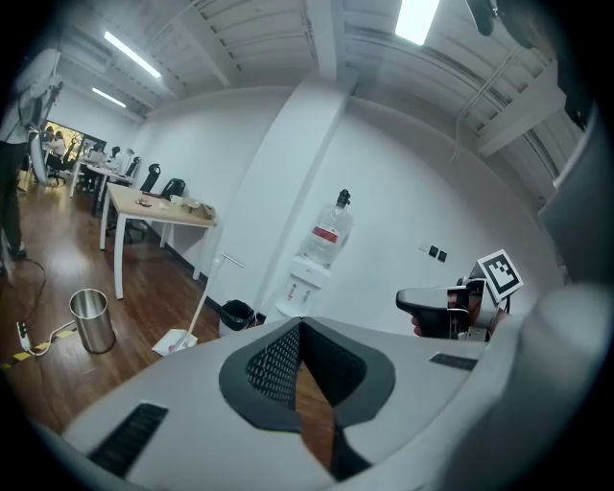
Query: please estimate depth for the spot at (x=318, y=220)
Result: 110.0cm
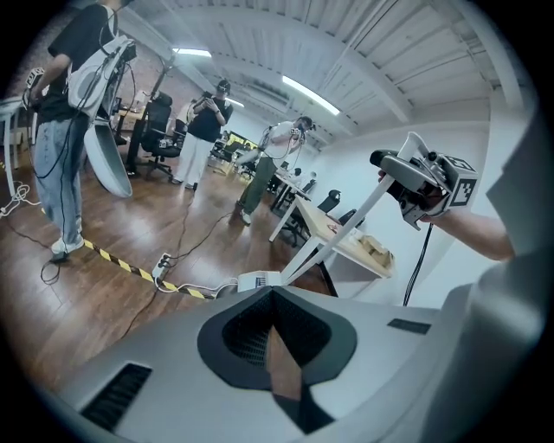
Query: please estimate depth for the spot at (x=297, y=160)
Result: 543.9cm
